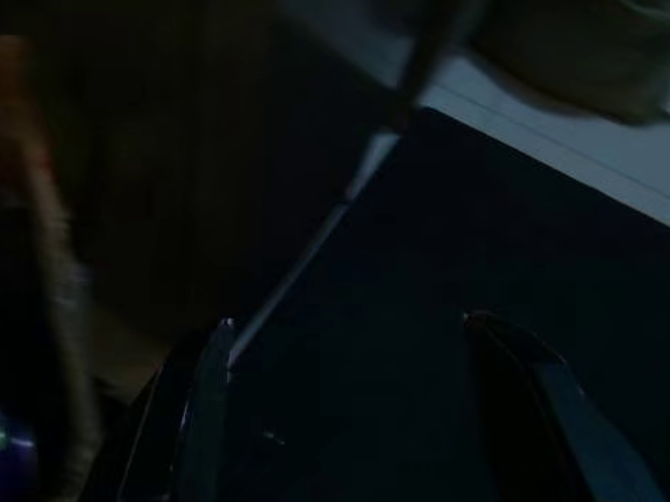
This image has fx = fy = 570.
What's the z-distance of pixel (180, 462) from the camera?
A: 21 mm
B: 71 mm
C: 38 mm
B: 71 mm
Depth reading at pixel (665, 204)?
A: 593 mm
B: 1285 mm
B: 1285 mm
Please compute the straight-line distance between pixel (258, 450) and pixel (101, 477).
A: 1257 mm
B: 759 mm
B: 759 mm
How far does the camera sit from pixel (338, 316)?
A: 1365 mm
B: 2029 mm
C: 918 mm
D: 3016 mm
C: 918 mm
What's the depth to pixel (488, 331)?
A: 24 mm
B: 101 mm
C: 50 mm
B: 101 mm
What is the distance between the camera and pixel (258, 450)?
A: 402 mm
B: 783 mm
B: 783 mm
